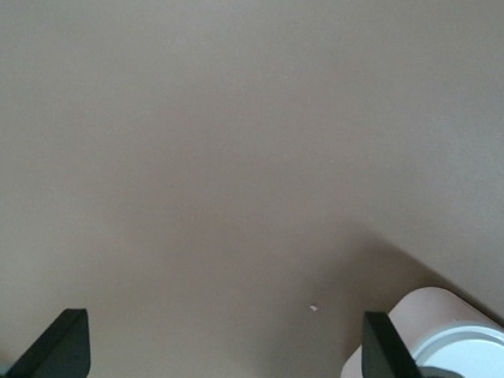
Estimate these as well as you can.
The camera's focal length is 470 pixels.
Determine the left-right offset of the box at column 467, row 349 from the fingertips. No need to be exact. Say it as you would aloud.
Right twenty-one centimetres
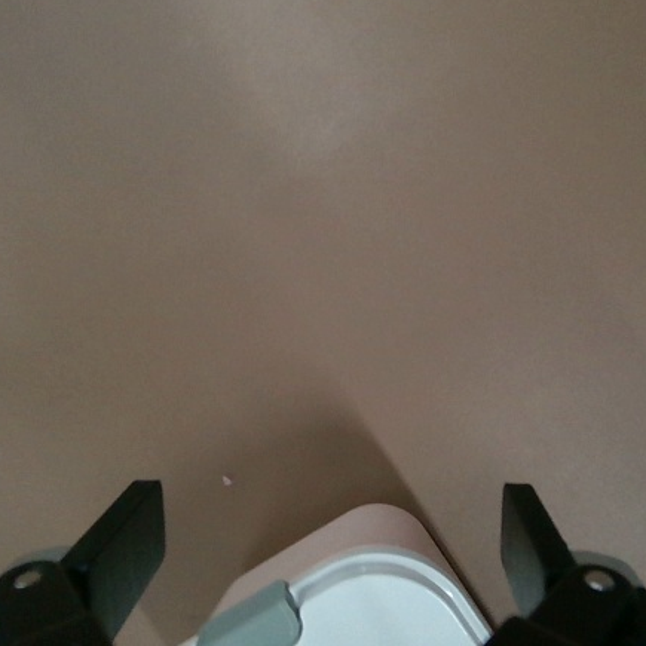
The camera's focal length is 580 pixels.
Determine the left-right offset of the clip at column 253, row 620 from the fingertips. No need to be exact. Say it as you would aloud.
Left six centimetres
